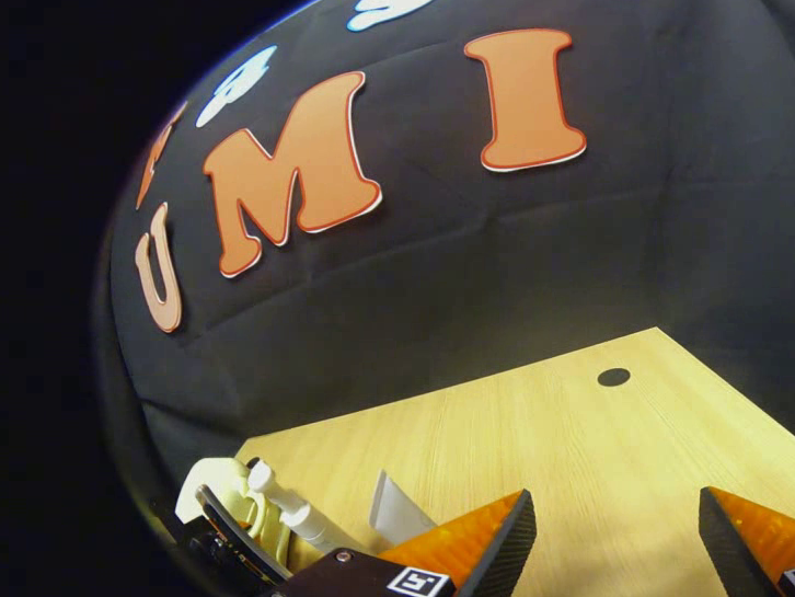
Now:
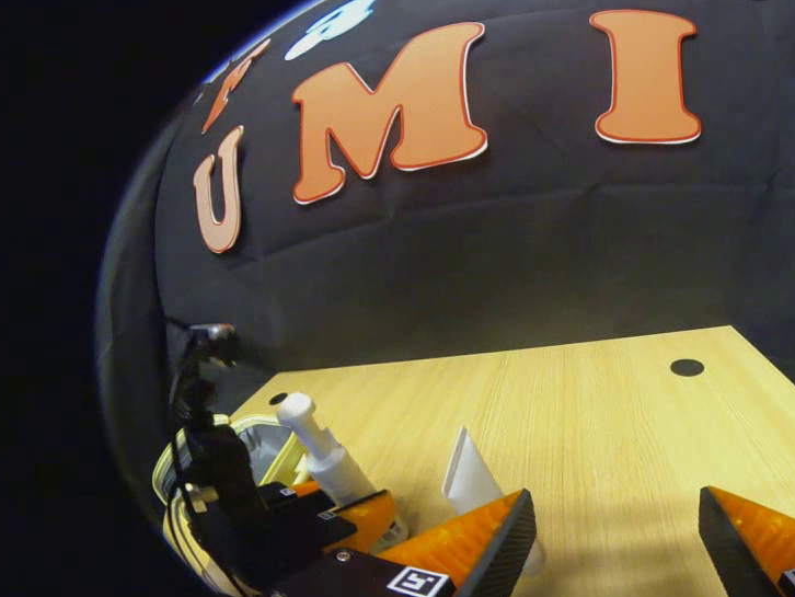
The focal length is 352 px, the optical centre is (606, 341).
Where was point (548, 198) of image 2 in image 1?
[448, 237]
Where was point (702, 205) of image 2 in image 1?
[599, 216]
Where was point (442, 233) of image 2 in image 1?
[360, 286]
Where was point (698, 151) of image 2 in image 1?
[587, 164]
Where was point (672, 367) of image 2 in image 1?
[599, 379]
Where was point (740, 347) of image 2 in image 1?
[666, 348]
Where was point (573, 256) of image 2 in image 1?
[484, 288]
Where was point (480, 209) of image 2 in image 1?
[388, 258]
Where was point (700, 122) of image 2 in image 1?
[584, 134]
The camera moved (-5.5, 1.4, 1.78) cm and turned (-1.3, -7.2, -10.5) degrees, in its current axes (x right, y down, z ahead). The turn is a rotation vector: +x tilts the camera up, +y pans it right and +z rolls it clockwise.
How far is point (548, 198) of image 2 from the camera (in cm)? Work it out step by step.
Same point in image 1: (448, 237)
Lens distortion: too large to triangulate
Depth ~ 48.4 cm
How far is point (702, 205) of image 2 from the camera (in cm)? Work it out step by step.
Same point in image 1: (599, 216)
Lens distortion: too large to triangulate
Depth ~ 52.3 cm
